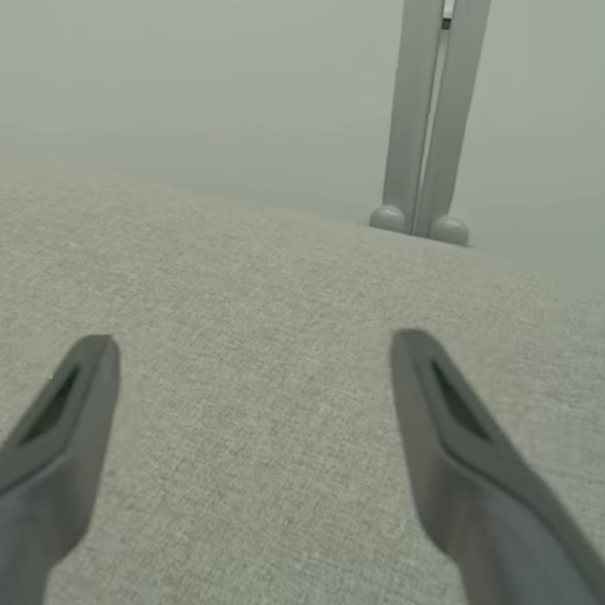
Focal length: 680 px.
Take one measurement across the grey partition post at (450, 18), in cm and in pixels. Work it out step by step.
Real span: about 7.3 cm
Endpoints: (404, 13), (485, 23)
Span in the image = sqrt((485 - 404)^2 + (23 - 13)^2) = 82 px
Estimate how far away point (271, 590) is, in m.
0.203
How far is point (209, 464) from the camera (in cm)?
24.3
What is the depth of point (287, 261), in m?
0.371
